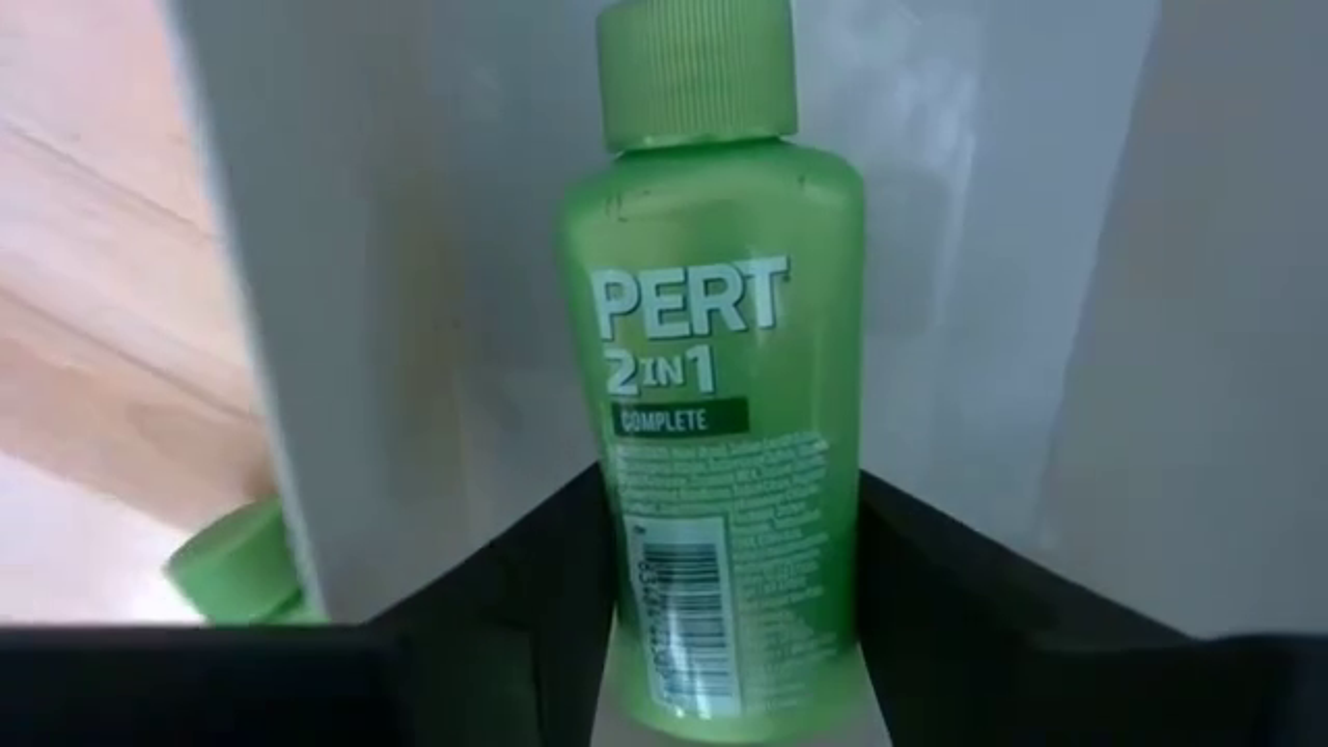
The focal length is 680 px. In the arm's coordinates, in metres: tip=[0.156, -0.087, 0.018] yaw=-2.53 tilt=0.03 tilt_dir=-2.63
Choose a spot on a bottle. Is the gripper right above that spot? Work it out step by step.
Bottle: at (712, 231)
Going straight down, the gripper lands at: (728, 490)
Gap right in the image: about -0.006 m
Gap up in the image: about 0.046 m
Image right, in the arm's axes = (cos(yaw), sin(yaw)) = (cos(-2.53), sin(-2.53)) = (-0.819, -0.574)
Image up, in the arm's axes = (-sin(yaw), cos(yaw)) = (0.574, -0.819)
Move = gap right * image right + gap up * image up = -0.006 * (-0.819, -0.574) + 0.046 * (0.574, -0.819) = (0.031, -0.034) m
New position = tip + move = (0.156, -0.087) + (0.031, -0.034) = (0.187, -0.121) m
Length of the move = sqrt(0.031^2 + (-0.034)^2) = 0.046 m
Lined up (within 0.02 m)? 0.046 >= 0.02, so no
